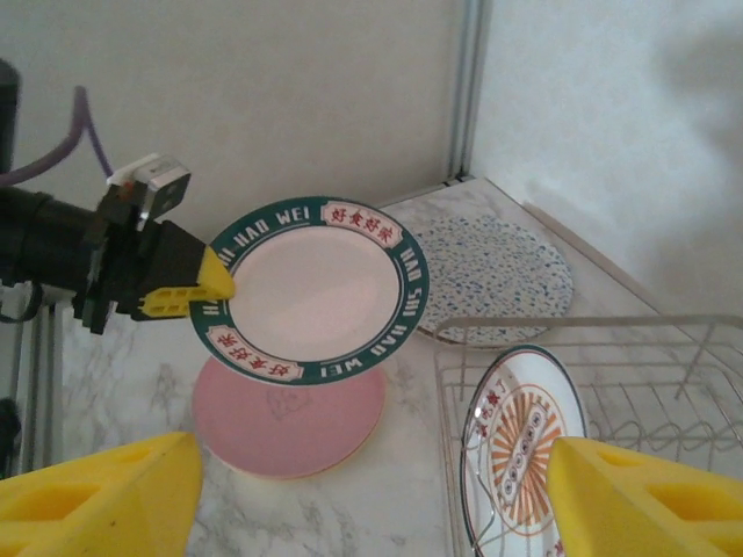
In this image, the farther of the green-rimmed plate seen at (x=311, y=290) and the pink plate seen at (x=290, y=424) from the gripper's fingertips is the pink plate.
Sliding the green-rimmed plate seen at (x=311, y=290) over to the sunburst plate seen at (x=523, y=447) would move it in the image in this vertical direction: down.
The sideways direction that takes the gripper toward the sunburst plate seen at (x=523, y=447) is right.
